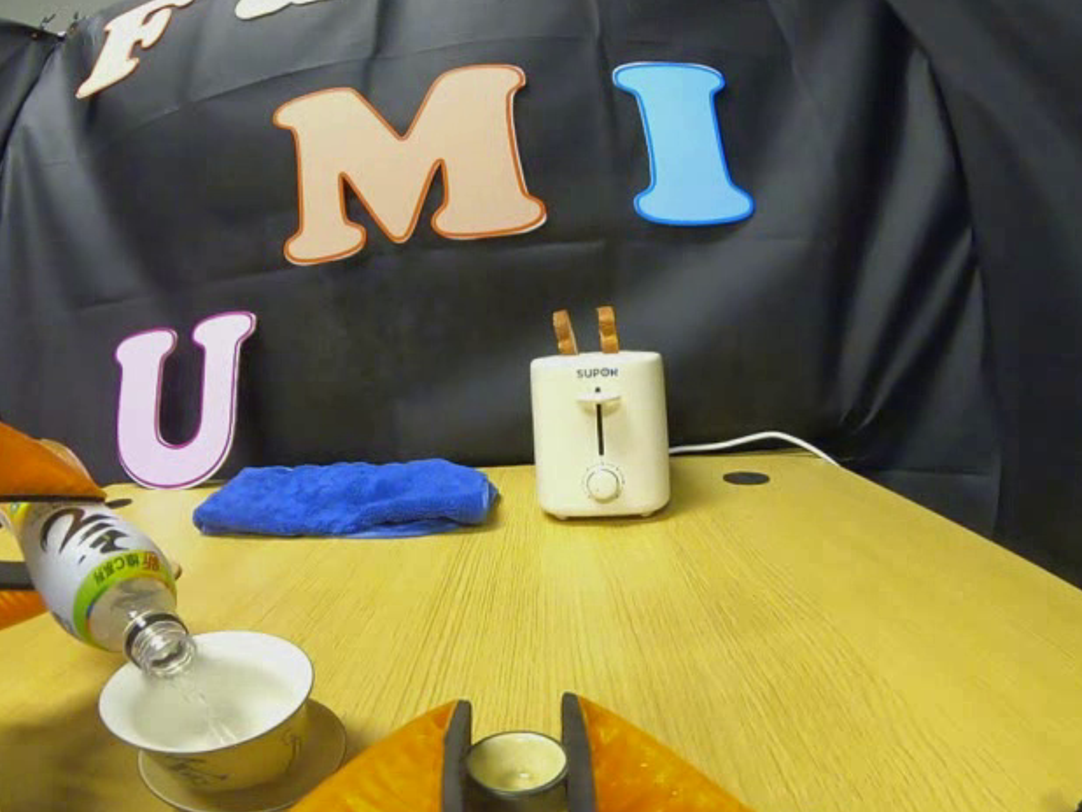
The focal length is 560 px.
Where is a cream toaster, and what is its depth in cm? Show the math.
Pixel: (599, 434)
Opposite edges: (532, 418), (665, 411)
Span in pixels = sqrt((665 - 532)^2 + (418 - 411)^2) = 133 px
True span ≈ 12.9 cm
Depth = focal length * true span / span in pixels = 560 * 12.9 / 133 = 54.3 cm
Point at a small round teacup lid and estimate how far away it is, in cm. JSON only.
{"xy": [515, 769], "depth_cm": 12.6}
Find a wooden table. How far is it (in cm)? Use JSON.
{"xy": [830, 643], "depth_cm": 27.3}
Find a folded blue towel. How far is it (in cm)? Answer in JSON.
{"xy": [347, 494], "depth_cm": 58.9}
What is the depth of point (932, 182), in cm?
57.8
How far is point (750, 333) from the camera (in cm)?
71.9
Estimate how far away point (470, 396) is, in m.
0.79
